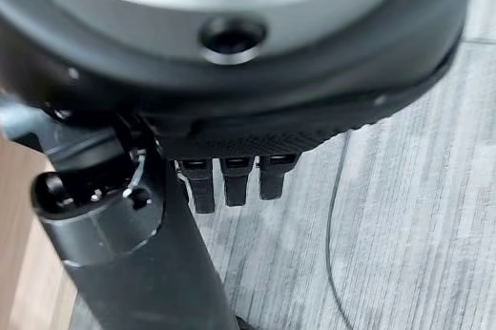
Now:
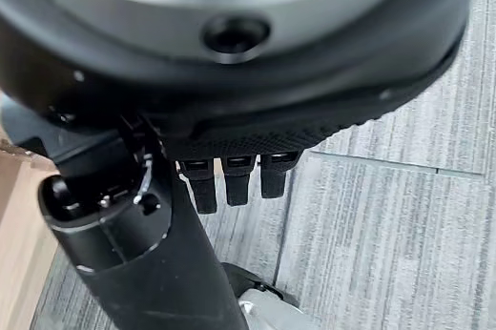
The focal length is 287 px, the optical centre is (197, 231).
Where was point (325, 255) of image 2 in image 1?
[408, 161]
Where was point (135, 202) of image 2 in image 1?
moved
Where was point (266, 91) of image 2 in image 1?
on the gripper
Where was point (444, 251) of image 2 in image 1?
out of view
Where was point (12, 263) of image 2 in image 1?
hidden
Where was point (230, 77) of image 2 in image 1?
on the gripper
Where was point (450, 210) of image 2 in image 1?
out of view
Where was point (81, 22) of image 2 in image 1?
on the gripper
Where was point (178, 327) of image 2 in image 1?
on the gripper
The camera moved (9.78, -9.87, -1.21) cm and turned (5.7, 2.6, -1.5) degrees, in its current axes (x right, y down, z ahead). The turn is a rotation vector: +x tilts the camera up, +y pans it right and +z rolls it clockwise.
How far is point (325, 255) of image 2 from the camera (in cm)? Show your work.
In image 1: (408, 161)
Lens distortion: small
Without the rotation = (408, 161) rotated by (-5.7, -2.6, 1.5) degrees = (386, 197)
Shift in x = 386 - 325 = 61 px
Pixels from centre = 386 - 197 = 189 px
Depth = (focal length * move right - pixels from centre * move ahead) / shift = (287 * 9.78 - 189 * (-1.21)) / 61 = (2806.86 - (-228.69)) / 61 = 3035.55 / 61 = 49.8 cm
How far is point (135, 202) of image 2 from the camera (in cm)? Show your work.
In image 1: it moved, so can't triangulate
Estimated depth: about 6.4 cm
